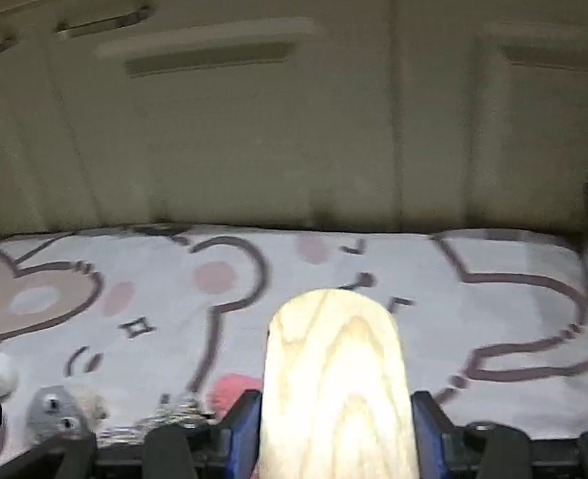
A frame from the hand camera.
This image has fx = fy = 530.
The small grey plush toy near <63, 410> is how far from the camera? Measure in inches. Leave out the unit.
14.3
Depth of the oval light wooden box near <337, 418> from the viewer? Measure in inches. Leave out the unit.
4.8
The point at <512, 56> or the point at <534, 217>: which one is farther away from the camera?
point at <534, 217>
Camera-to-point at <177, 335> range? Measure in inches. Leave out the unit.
18.6
